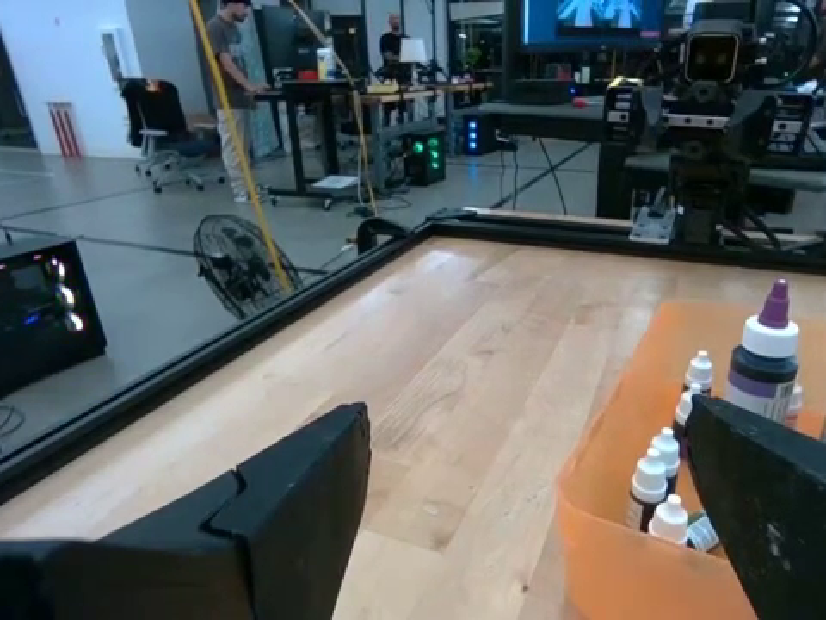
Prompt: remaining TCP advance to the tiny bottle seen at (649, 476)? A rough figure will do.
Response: approximately 6 in

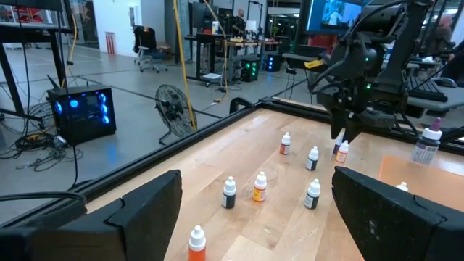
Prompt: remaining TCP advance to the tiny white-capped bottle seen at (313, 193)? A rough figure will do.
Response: approximately 8 in

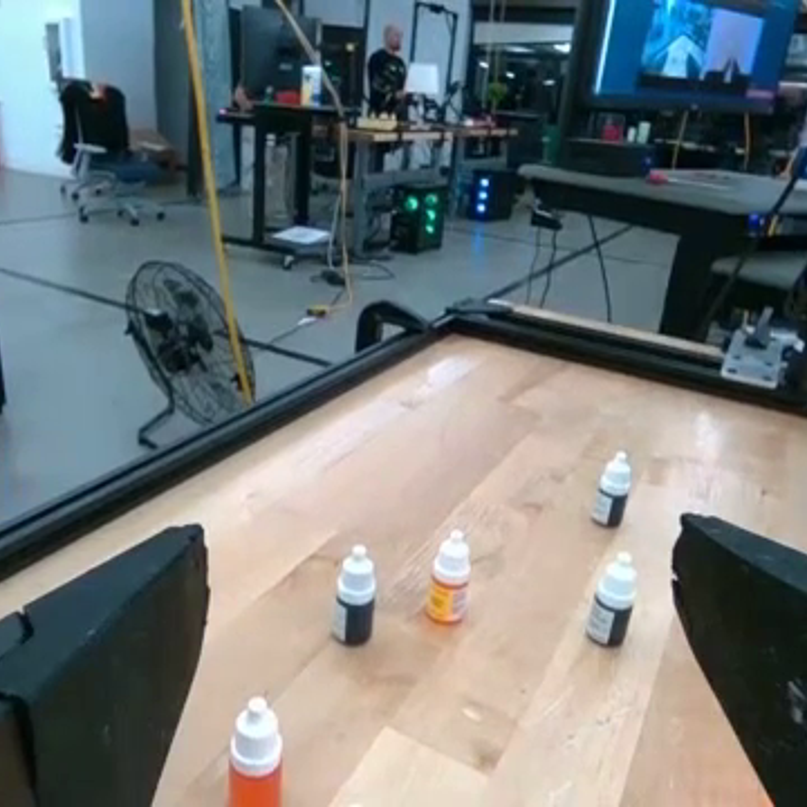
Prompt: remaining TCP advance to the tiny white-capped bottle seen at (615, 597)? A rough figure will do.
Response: approximately 8 in

